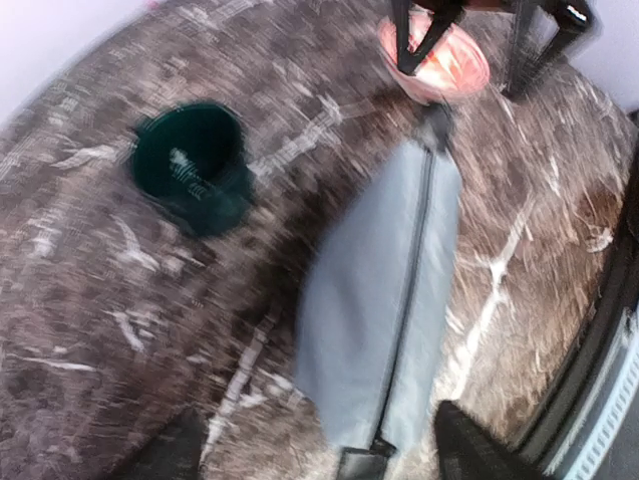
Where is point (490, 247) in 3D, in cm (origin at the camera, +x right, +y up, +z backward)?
(16.0, -0.7, -29.6)

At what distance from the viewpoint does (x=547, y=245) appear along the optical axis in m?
0.299

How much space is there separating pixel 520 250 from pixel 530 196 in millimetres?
66

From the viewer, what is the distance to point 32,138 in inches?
12.72

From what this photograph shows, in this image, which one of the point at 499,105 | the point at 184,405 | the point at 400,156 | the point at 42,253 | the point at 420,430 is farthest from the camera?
the point at 499,105

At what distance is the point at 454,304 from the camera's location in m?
0.277

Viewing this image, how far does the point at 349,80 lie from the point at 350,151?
0.097 metres

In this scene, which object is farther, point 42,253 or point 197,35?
point 197,35

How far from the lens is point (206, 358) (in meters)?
0.255

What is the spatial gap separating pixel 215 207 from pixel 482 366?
0.251 metres

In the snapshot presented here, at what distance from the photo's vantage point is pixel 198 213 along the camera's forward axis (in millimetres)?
229

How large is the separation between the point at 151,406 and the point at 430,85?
0.374m

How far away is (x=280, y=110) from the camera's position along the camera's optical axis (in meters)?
0.337

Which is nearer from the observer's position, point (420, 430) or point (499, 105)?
point (420, 430)

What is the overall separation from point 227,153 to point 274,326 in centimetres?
15.1

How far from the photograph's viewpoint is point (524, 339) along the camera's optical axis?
268 mm

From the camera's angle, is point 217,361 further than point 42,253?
No

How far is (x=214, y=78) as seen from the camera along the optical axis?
35.1 centimetres

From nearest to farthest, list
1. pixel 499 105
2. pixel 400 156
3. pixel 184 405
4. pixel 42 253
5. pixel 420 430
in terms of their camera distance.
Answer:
1. pixel 420 430
2. pixel 400 156
3. pixel 184 405
4. pixel 42 253
5. pixel 499 105

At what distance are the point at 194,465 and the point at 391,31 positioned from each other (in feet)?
1.263

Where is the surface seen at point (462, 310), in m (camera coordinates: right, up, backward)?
(0.124, -0.061, -0.276)

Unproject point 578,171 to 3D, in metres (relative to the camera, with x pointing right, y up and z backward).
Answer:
(0.317, 0.084, -0.334)

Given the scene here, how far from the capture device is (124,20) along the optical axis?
0.411 m
